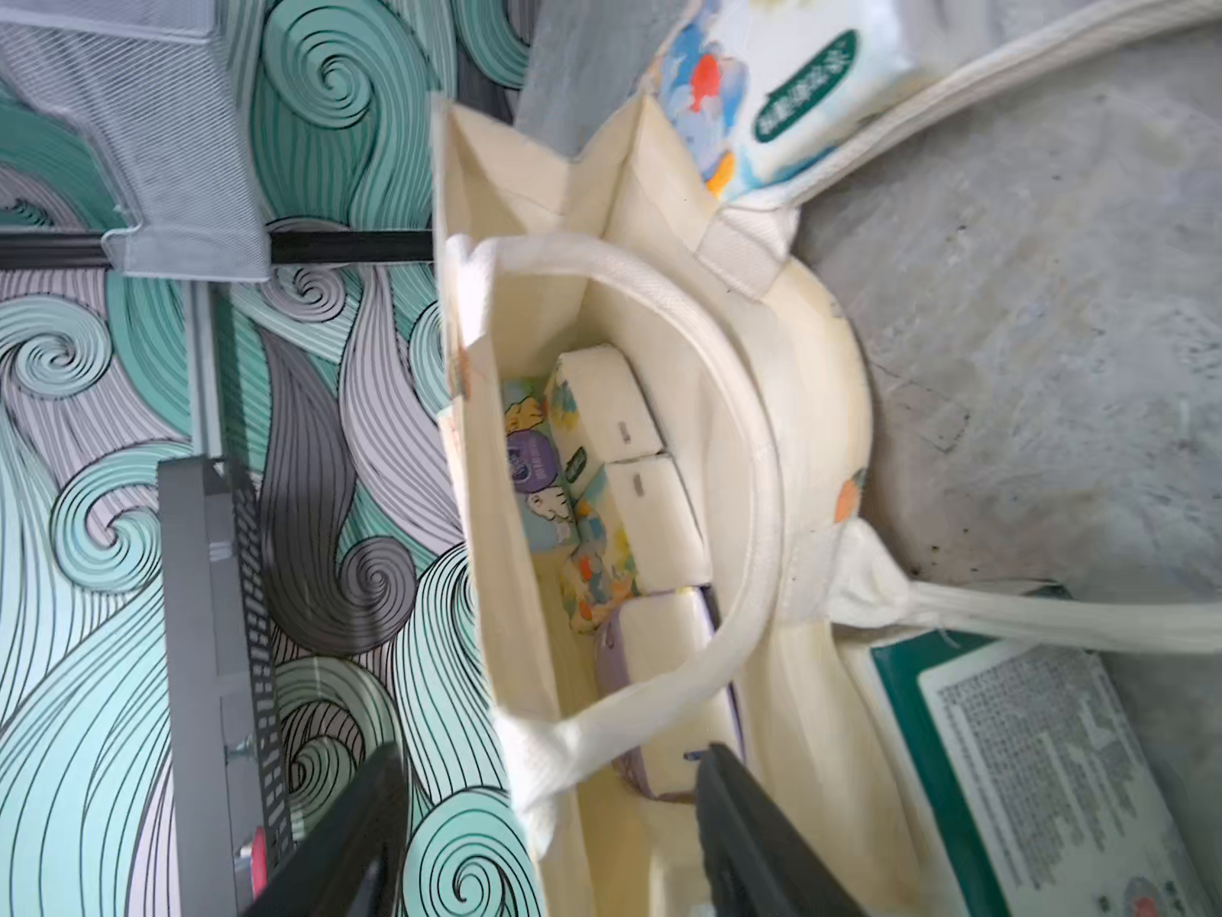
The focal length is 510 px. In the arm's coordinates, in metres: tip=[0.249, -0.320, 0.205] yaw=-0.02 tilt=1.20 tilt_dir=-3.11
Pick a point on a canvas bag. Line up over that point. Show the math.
Canvas bag: pixel (683, 256)
Spot straight below the gripper: (1152, 516)
Error right in the picture ≈ -0.173 m
Error up in the picture ≈ 0.051 m
Picture right, in the arm's axes = (cos(yaw), sin(yaw)) = (cos(-0.02), sin(-0.02)) = (1.000, -0.020)
Picture up, in the arm's axes = (-sin(yaw), cos(yaw)) = (0.020, 1.000)
Move = error right · picture right + error up · picture up = -0.173 · (1.000, -0.020) + 0.051 · (0.020, 1.000) = (-0.172, 0.054) m
Target = tip + move = (0.249, -0.320) + (-0.172, 0.054) = (0.077, -0.266) m
Length of the move = √((-0.172)² + 0.054²) = 0.180 m
Lined up before moving (within 0.02 m)? 0.180 ≥ 0.02, so no
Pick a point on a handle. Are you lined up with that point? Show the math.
Handle: pixel (551, 753)
Spot straight below the gripper: (1152, 516)
Error right in the picture ≈ -0.027 m
Error up in the picture ≈ -0.045 m
Picture right, in the arm's axes = (cos(yaw), sin(yaw)) = (cos(-0.02), sin(-0.02)) = (1.000, -0.020)
Picture up, in the arm's axes = (-sin(yaw), cos(yaw)) = (0.020, 1.000)
Move = error right · picture right + error up · picture up = -0.027 · (1.000, -0.020) + (-0.045) · (0.020, 1.000) = (-0.028, -0.044) m
Target = tip + move = (0.249, -0.320) + (-0.028, -0.044) = (0.221, -0.364) m
Length of the move = √((-0.028)² + (-0.044)²) = 0.052 m
Lined up (within 0.02 m)? 0.052 ≥ 0.02, so no
